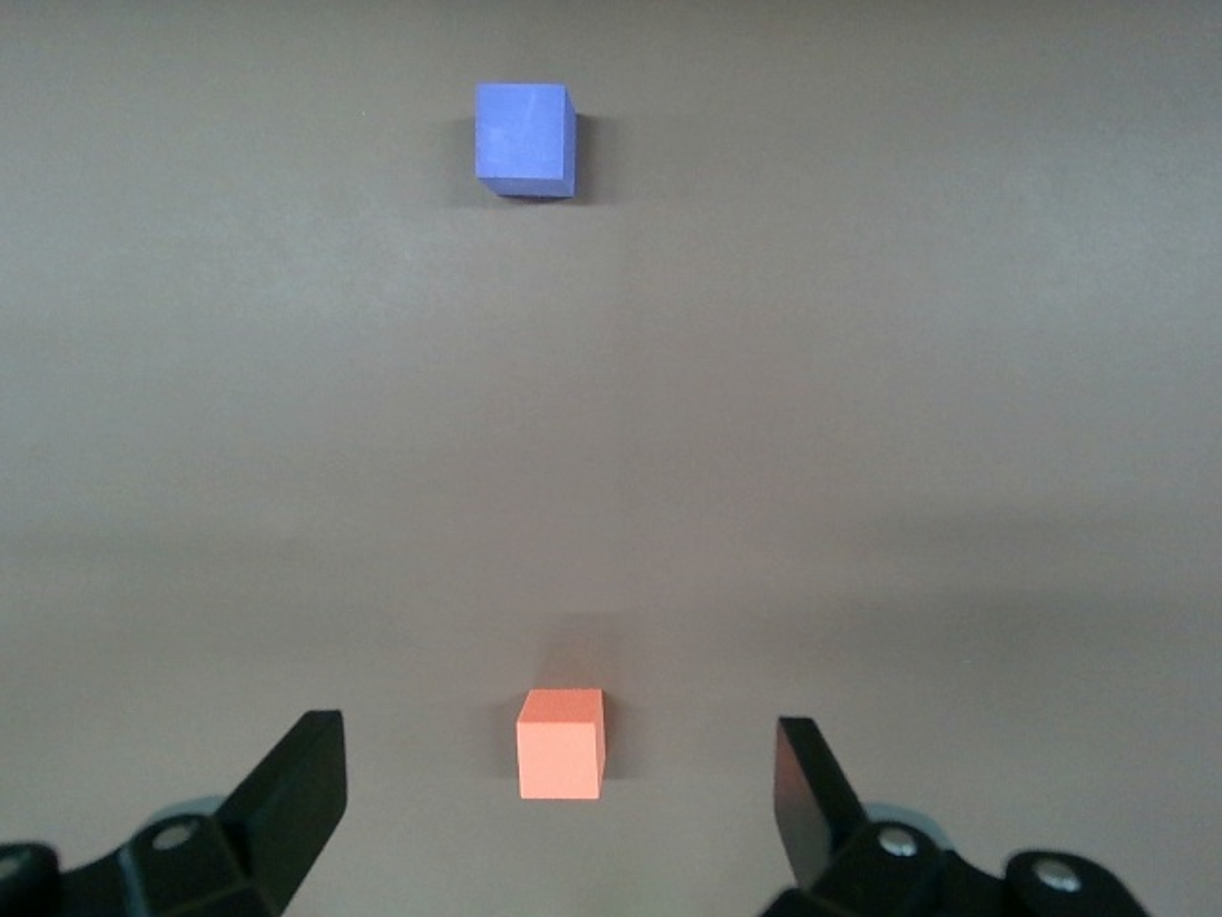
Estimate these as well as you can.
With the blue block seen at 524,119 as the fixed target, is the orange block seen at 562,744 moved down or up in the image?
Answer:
up
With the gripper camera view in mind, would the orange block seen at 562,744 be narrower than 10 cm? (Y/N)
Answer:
Y
